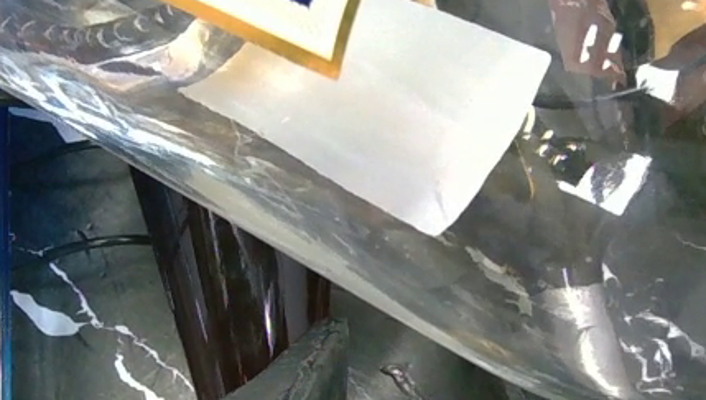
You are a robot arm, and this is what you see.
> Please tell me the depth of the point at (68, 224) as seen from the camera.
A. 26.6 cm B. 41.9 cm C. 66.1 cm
A. 26.6 cm
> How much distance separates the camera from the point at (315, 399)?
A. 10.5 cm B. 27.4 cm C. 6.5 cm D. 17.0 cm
A. 10.5 cm
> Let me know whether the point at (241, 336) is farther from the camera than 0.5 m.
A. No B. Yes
A. No
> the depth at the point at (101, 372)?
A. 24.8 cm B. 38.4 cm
A. 24.8 cm
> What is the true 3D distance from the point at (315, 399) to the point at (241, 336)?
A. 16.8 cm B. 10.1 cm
B. 10.1 cm
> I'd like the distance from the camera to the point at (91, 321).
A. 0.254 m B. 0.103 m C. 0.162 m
A. 0.254 m
